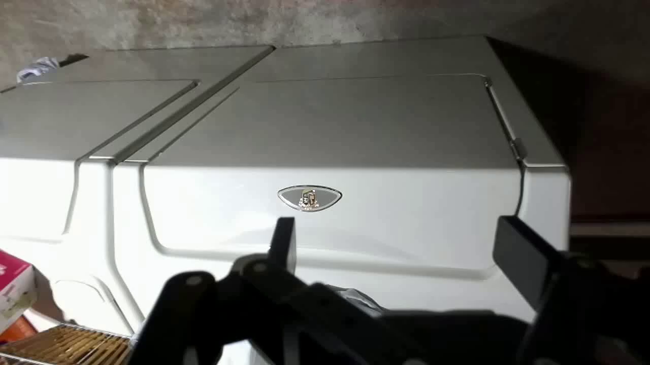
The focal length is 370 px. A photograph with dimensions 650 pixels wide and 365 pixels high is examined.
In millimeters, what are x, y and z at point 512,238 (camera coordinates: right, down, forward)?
(72, 21, 145)

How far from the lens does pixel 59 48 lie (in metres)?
1.50

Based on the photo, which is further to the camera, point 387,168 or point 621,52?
point 621,52

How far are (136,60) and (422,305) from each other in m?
1.23

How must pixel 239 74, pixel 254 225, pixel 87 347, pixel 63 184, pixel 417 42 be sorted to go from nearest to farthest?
pixel 254 225, pixel 63 184, pixel 87 347, pixel 239 74, pixel 417 42

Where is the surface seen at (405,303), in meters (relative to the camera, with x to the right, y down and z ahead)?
(0.110, 0.168, 0.526)

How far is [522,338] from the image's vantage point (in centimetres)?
8.6

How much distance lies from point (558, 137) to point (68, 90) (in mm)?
1516

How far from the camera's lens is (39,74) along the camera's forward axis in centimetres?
123.4

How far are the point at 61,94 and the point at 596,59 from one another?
1522 mm

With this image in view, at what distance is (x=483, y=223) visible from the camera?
1.578 ft

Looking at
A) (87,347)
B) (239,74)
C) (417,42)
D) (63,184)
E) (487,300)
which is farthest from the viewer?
(417,42)

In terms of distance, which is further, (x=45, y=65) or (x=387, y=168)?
(x=45, y=65)

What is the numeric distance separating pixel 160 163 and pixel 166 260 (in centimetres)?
16.2

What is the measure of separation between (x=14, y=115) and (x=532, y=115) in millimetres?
1097

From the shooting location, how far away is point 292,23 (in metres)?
1.26

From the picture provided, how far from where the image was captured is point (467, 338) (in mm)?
88

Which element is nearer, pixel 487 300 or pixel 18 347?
pixel 487 300

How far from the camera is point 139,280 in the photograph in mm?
659

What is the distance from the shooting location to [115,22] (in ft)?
4.54

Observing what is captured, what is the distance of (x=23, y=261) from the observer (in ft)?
2.36

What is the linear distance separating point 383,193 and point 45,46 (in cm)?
168.3

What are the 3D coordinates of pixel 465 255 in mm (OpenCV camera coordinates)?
(183, 94, 494)
